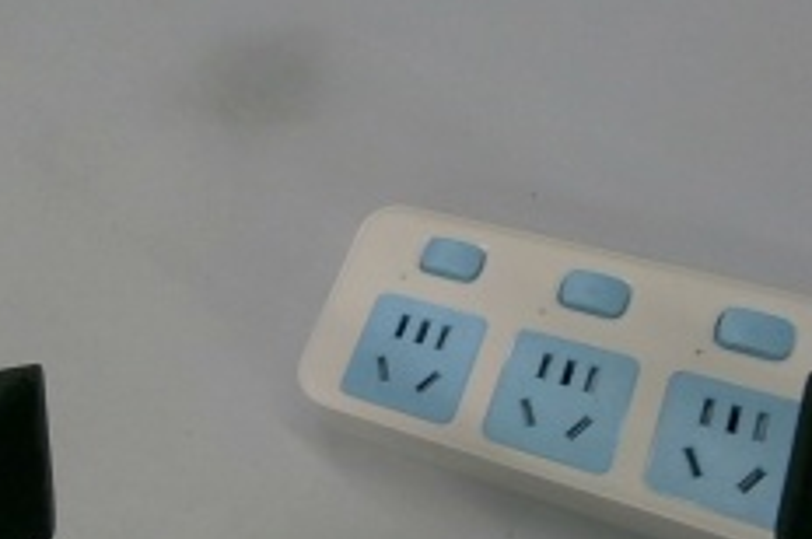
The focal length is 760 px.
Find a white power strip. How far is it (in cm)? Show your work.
Location: (596, 372)
Edge pixels: (595, 512), (673, 268)
Span in the image = sqrt((673 - 595)**2 + (512 - 268)**2) = 256 px
Physical span ~ 7.1 cm
Distance from the camera = focal length * physical span / span in the image = 760 * 7.1 / 256 = 21.1 cm
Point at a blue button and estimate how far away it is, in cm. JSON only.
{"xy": [754, 334], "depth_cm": 19.7}
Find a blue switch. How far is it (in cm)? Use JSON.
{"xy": [453, 260], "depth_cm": 22.4}
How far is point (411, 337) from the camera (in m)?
0.219
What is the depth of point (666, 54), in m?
0.275
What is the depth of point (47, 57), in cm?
35.0
